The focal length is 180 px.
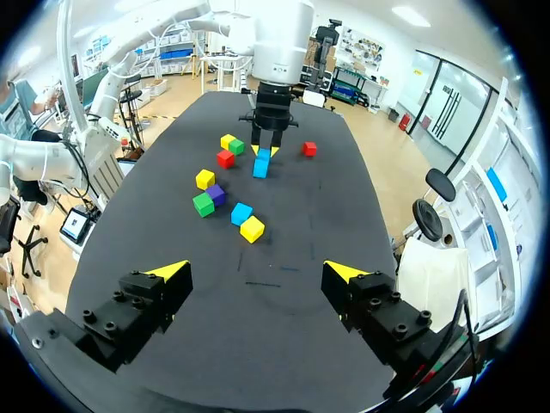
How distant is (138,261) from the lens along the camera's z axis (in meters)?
0.261

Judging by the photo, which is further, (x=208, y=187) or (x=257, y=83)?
(x=257, y=83)

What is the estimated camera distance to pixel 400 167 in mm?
2041

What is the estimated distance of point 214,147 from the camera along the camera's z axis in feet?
1.564

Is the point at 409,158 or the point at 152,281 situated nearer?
the point at 152,281

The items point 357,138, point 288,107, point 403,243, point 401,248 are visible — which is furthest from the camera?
point 357,138

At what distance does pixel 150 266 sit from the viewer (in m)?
0.261

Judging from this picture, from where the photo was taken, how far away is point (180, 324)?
0.212 metres

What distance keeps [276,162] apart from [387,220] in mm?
1504

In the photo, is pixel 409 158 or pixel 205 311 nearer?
pixel 205 311

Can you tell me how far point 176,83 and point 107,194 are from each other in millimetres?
3621

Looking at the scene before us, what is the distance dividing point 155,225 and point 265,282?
23.4 cm

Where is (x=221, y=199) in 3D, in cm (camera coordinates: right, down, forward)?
(-8.2, -0.2, 35.1)

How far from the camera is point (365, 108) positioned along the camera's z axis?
334.6 centimetres

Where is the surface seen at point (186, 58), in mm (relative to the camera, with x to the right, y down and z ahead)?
(-1839, -3415, 3116)

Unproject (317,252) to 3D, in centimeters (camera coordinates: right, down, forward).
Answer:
(10.4, 10.0, 32.6)

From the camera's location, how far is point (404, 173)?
6.451 ft

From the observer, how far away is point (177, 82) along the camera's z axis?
303.8 centimetres

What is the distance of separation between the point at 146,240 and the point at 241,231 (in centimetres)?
18.6

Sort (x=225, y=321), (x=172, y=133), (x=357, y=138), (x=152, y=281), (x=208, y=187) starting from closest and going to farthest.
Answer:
(x=152, y=281)
(x=225, y=321)
(x=208, y=187)
(x=172, y=133)
(x=357, y=138)

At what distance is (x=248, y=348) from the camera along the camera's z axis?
208 mm

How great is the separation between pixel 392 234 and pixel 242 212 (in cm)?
159.7

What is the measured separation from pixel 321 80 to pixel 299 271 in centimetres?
271.0
